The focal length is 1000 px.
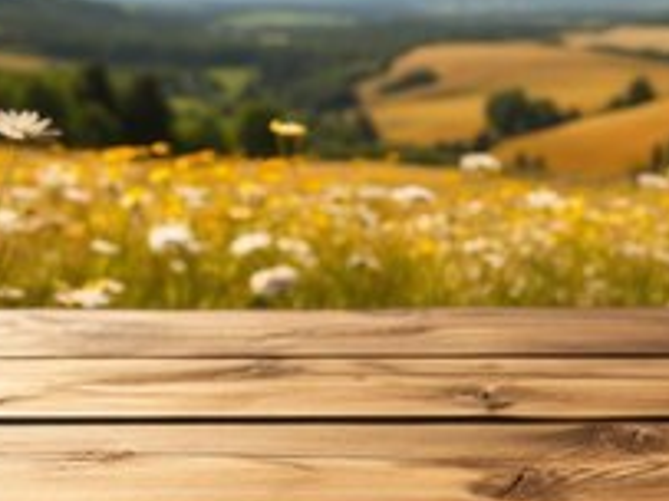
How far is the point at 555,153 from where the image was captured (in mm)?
36173

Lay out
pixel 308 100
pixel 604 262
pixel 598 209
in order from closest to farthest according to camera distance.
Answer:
1. pixel 604 262
2. pixel 598 209
3. pixel 308 100

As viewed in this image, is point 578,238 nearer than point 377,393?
No

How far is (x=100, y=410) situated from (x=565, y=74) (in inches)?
2487

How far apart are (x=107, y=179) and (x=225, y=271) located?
0.95 metres

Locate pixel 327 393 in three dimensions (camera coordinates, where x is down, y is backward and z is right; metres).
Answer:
(0.17, -1.19, 0.00)

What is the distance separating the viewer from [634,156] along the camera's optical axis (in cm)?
3198

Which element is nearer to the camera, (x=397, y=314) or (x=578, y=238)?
(x=397, y=314)

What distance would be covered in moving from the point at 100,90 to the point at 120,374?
44.7 meters

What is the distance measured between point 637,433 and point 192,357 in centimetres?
61

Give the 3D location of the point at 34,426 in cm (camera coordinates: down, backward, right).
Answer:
(19, -111, -31)

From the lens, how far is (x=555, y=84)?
2326 inches

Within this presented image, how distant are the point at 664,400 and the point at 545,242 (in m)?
2.87

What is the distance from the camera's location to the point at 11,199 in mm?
4137

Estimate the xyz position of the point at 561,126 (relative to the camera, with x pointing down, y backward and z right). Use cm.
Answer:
(-548, -4302, 1015)

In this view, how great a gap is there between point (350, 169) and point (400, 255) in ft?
9.17

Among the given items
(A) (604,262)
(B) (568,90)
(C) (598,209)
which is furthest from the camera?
(B) (568,90)

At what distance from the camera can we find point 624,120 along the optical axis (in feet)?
127

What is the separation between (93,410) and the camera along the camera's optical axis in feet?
3.80

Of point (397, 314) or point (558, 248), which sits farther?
point (558, 248)

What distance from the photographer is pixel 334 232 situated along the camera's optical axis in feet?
13.1

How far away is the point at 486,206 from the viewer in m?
4.64

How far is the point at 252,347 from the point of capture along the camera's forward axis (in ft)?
4.58
